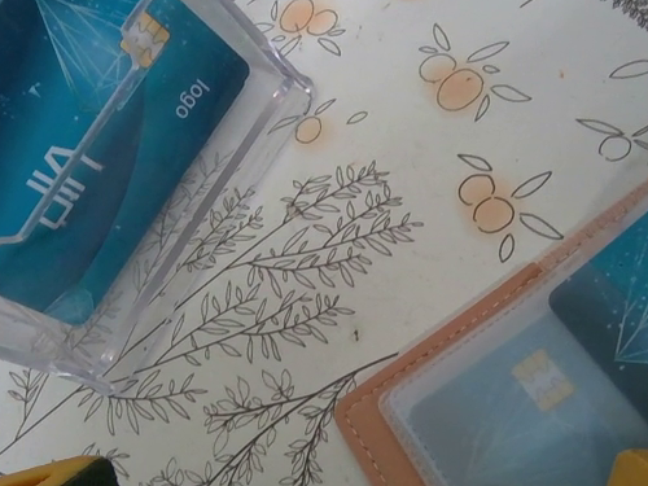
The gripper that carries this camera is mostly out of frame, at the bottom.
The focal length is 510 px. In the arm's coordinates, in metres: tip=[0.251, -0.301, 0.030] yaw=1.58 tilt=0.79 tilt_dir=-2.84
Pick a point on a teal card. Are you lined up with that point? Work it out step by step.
Teal card: at (84, 171)
Spot straight below the gripper: (391, 473)
Offset right in the picture ≈ -0.070 m
Offset up in the picture ≈ 0.074 m
Picture right, in the arm's axes = (cos(yaw), sin(yaw)) = (cos(1.58), sin(1.58)) = (-0.009, 1.000)
Picture up, in the arm's axes = (-sin(yaw), cos(yaw)) = (-1.000, -0.009)
Move = offset right × picture right + offset up × picture up = -0.070 × (-0.009, 1.000) + 0.074 × (-1.000, -0.009) = (-0.073, -0.071) m
Target = tip + move = (0.251, -0.301) + (-0.073, -0.071) = (0.178, -0.372) m
Length of the move = √((-0.073)² + (-0.071)²) = 0.102 m
Lined up (within 0.02 m)? 0.102 ≥ 0.02, so no
